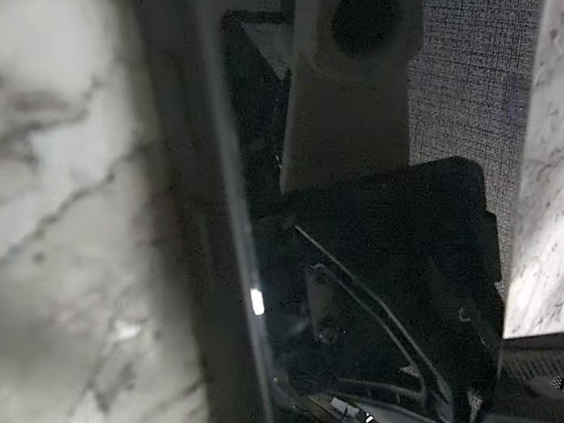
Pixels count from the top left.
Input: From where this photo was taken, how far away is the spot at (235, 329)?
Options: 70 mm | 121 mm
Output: 70 mm
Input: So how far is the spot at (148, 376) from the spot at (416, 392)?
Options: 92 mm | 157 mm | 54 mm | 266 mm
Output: 54 mm
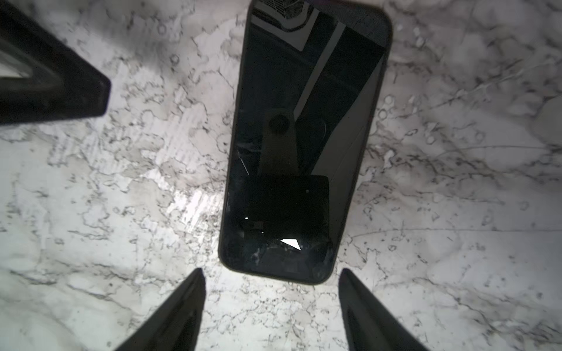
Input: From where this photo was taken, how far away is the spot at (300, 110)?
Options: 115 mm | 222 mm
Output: 115 mm
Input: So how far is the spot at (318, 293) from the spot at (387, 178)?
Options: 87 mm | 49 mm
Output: 87 mm
